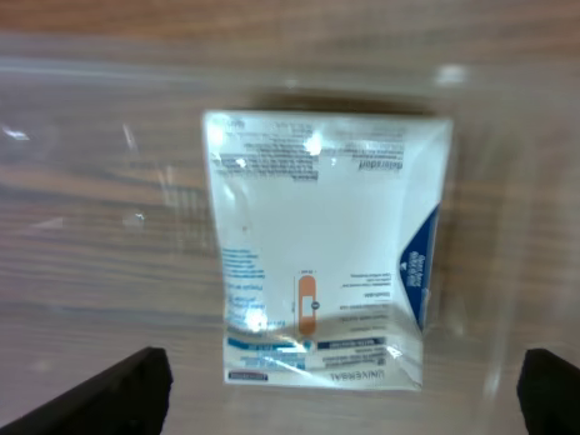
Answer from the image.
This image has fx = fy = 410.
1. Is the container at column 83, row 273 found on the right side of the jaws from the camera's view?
no
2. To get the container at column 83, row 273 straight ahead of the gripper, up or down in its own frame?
down
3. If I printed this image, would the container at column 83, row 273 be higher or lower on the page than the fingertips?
higher
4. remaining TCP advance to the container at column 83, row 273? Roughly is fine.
about 10 cm
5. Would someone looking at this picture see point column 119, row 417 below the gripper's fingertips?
yes
